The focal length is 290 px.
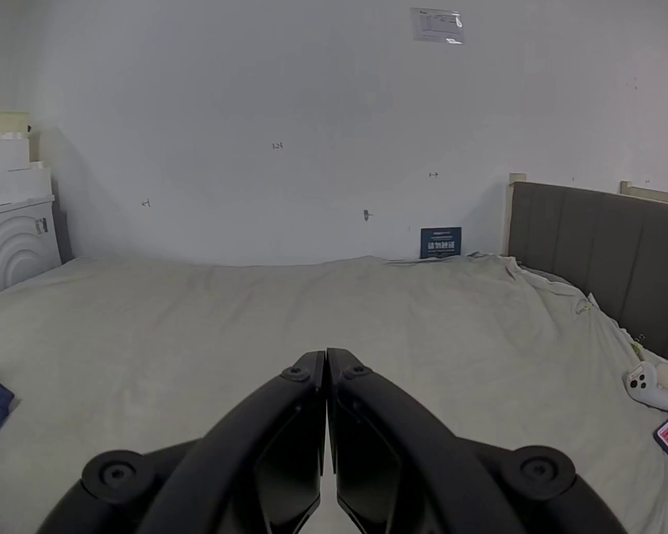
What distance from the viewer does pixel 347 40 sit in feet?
3.011

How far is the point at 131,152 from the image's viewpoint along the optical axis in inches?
42.29

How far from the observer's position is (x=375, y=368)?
0.528 metres

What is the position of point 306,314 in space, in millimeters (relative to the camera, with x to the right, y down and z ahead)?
(-70, 120, 739)

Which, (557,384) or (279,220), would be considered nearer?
(557,384)

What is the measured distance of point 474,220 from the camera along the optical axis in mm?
1144

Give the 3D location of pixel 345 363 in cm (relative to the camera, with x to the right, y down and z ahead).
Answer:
(0.4, 3.3, 9.6)

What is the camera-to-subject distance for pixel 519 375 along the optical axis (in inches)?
17.58

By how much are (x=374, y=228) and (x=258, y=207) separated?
0.477 m

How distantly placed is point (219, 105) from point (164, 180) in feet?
1.348

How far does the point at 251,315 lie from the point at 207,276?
14.67 inches

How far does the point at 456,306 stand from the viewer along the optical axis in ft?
2.336

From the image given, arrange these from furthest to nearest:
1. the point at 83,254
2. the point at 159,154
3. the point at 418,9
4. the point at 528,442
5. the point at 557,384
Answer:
the point at 83,254
the point at 159,154
the point at 418,9
the point at 557,384
the point at 528,442

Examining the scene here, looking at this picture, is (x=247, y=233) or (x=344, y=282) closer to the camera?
(x=344, y=282)

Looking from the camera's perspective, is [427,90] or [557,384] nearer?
[557,384]

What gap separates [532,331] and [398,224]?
0.712 meters

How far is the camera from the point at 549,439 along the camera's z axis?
30.8 cm

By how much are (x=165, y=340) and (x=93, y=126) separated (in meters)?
1.253

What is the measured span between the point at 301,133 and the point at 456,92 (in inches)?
25.80

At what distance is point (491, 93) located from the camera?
38.03 inches

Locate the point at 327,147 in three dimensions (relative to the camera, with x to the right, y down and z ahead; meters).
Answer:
(-0.026, -0.456, 1.067)

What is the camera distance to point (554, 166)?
3.451ft

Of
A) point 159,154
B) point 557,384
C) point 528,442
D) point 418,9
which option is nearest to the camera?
point 528,442
